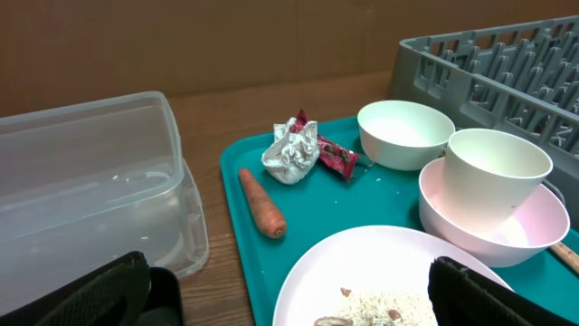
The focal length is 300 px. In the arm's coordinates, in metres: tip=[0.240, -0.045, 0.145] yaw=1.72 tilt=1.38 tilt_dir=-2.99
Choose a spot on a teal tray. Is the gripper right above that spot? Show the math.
Teal tray: pixel (327, 205)
Spot straight below the gripper: below the image
Gap right in the image ≈ 0.039 m
Gap up in the image ≈ 0.183 m
Image right, in the arm's axes = (cos(yaw), sin(yaw)) = (cos(1.72), sin(1.72)) = (-0.149, 0.989)
Image up, in the arm's axes = (-sin(yaw), cos(yaw)) = (-0.989, -0.149)
Move = gap right · image right + gap up · image up = 0.039 · (-0.149, 0.989) + 0.183 · (-0.989, -0.149) = (-0.187, 0.011) m
New position = tip + move = (0.240, -0.045) + (-0.187, 0.011) = (0.053, -0.034) m
Distance to move = √((-0.187)² + 0.011²) = 0.187 m
Lined up (within 0.02 m)? 0.187 ≥ 0.02, so no
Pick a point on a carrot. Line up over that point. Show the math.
Carrot: pixel (268, 217)
Spot straight below the gripper: below the image
Gap right in the image ≈ -0.024 m
Gap up in the image ≈ 0.145 m
Image right, in the arm's axes = (cos(yaw), sin(yaw)) = (cos(1.72), sin(1.72)) = (-0.149, 0.989)
Image up, in the arm's axes = (-sin(yaw), cos(yaw)) = (-0.989, -0.149)
Move = gap right · image right + gap up · image up = -0.024 · (-0.149, 0.989) + 0.145 · (-0.989, -0.149) = (-0.140, -0.045) m
New position = tip + move = (0.240, -0.045) + (-0.140, -0.045) = (0.100, -0.090) m
Distance to move = √((-0.140)² + (-0.045)²) = 0.147 m
Lined up to begin with (within 0.02 m)? 0.147 ≥ 0.02, so no
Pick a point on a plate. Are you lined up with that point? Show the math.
Plate: pixel (371, 258)
Spot straight below the gripper: below the image
Gap right in the image ≈ 0.070 m
Gap up in the image ≈ 0.106 m
Image right, in the arm's axes = (cos(yaw), sin(yaw)) = (cos(1.72), sin(1.72)) = (-0.149, 0.989)
Image up, in the arm's axes = (-sin(yaw), cos(yaw)) = (-0.989, -0.149)
Move = gap right · image right + gap up · image up = 0.070 · (-0.149, 0.989) + 0.106 · (-0.989, -0.149) = (-0.115, 0.053) m
New position = tip + move = (0.240, -0.045) + (-0.115, 0.053) = (0.125, 0.008) m
Distance to move = √((-0.115)² + 0.053²) = 0.127 m
Lined up (within 0.02 m)? 0.127 ≥ 0.02, so no
